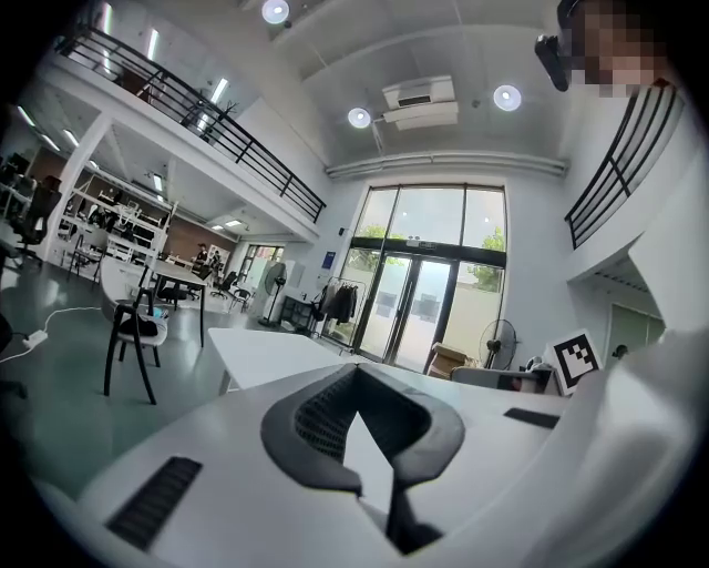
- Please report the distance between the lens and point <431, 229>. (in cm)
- 345.1 centimetres.
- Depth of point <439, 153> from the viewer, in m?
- 2.971 metres.
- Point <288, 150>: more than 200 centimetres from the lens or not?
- Yes.
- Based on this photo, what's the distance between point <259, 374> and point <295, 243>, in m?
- 5.115 metres.
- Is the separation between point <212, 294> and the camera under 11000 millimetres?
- Yes.
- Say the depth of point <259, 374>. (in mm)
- 459 millimetres.
